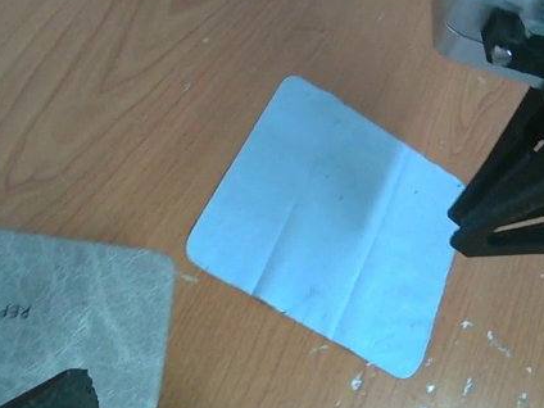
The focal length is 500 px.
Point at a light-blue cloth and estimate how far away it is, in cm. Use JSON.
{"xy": [325, 221], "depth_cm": 28.0}
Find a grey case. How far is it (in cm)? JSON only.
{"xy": [13, 309], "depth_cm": 17.6}
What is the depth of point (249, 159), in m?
0.275
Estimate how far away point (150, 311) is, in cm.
19.4
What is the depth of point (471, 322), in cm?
29.3
